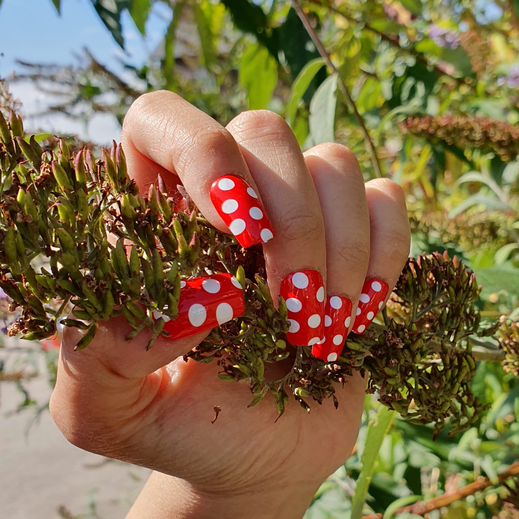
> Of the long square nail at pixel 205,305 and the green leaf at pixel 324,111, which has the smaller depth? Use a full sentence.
Of the two, the long square nail at pixel 205,305 and the green leaf at pixel 324,111, the one nearest the camera is the long square nail.
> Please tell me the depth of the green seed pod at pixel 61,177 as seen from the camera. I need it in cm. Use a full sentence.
Measured from the camera, the green seed pod at pixel 61,177 is 17.6 cm away.
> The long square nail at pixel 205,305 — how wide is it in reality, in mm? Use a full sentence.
The physical width of the long square nail at pixel 205,305 comes out to 14 mm.
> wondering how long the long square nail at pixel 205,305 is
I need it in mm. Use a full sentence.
The maximum extent of the long square nail at pixel 205,305 is roughly 24 mm.
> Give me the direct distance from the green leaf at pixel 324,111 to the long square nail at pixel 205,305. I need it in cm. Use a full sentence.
Measured point to point, the green leaf at pixel 324,111 and the long square nail at pixel 205,305 are 21.0 cm apart.
